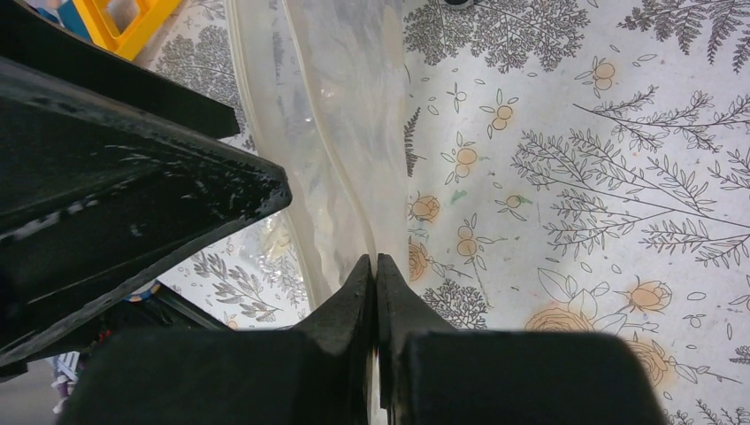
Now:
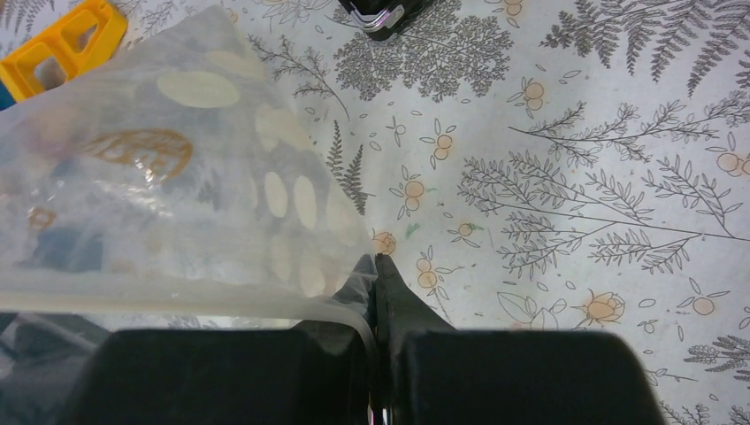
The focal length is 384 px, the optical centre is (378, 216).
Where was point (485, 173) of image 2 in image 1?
[541, 148]
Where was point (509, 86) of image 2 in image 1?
[579, 64]
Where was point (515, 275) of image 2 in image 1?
[559, 253]
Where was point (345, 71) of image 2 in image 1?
[413, 34]
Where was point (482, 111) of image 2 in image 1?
[548, 86]
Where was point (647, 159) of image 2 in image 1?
[716, 150]
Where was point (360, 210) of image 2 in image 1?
[408, 171]
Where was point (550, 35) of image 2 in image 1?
[629, 17]
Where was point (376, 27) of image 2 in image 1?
out of view
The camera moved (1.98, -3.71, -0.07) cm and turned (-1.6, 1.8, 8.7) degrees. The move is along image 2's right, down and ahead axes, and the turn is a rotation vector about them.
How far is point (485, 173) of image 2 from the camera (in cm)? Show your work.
In image 1: (541, 148)
Lens distortion: small
Corrected for the turn = (541, 148) rotated by (1.6, -1.8, -8.7) degrees = (515, 115)
Disparity in y = 115 − 173 = -58 px
Pixels from centre = 115 − 216 = -101 px
Depth = (focal length × move down − pixels from centre × move ahead) ÷ disparity = (384 × (-3.71) − (-101) × (-0.07)) ÷ (-58) = (-1424.64 − 7.07) ÷ (-58) = -1431.71 ÷ (-58) = 24.7 cm
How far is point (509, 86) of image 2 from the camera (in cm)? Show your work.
In image 1: (579, 64)
Lens distortion: small
Corrected for the turn = (579, 64) rotated by (1.6, -1.8, -8.7) degrees = (540, 26)
Disparity in y = 26 − 86 = -60 px
Pixels from centre = 26 − 216 = -190 px
Depth = (focal length × move down − pixels from centre × move ahead) ÷ disparity = (384 × (-3.71) − (-190) × (-0.07)) ÷ (-60) = (-1424.64 − 13.3) ÷ (-60) = -1437.94 ÷ (-60) = 24.0 cm
